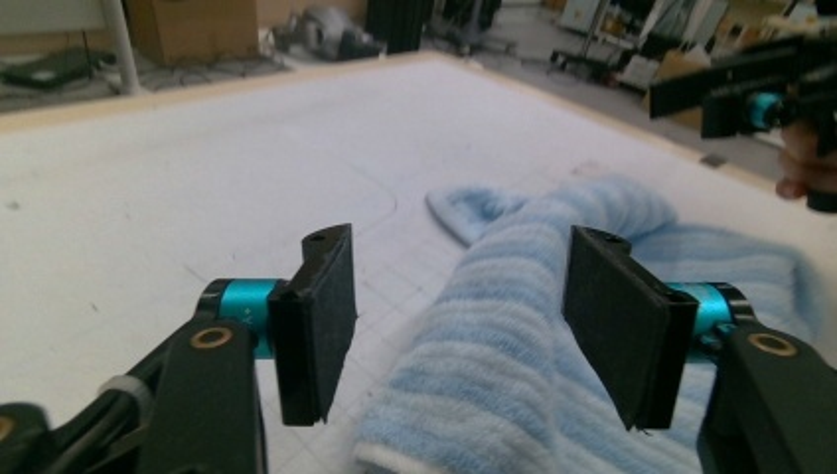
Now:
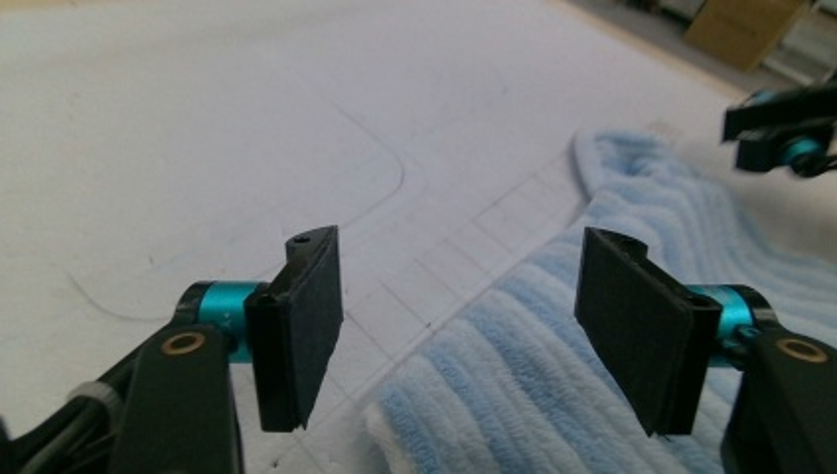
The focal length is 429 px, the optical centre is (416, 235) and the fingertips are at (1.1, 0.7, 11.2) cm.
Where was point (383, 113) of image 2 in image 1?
[379, 165]
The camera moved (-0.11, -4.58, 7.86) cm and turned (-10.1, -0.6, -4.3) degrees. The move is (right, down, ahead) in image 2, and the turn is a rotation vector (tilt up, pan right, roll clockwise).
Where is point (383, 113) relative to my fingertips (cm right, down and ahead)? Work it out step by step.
In image 1: (379, 165)
Lens distortion: small
Corrected for the turn = (379, 165) rotated by (10.1, 0.6, 4.3) degrees = (390, 82)
Shift in y = 82 - 113 = -31 px
Pixels from centre = 82 - 235 = -153 px
Depth = (focal length × move down - pixels from centre × move ahead) / shift = (429 × (-4.58) - (-153) × 7.86) / (-31) = (-1964.82 - (-1202.58)) / (-31) = -762.24 / (-31) = 24.6 cm
Right of the camera = (x - centre x) × depth / focal length = (383 - 416) × 24.6 / 429 = -1.9 cm
Down from the camera = (y - centre y) × depth / focal length = (113 - 235) × 24.6 / 429 = -7.0 cm
From the fingertips = (right, down, depth) - fingertips = (-1.9, -7.0, 24.6) - (1.1, 0.7, 11.2) = (-3.0, -7.7, 13.4) cm
Would closing now pinch that exact spot? no
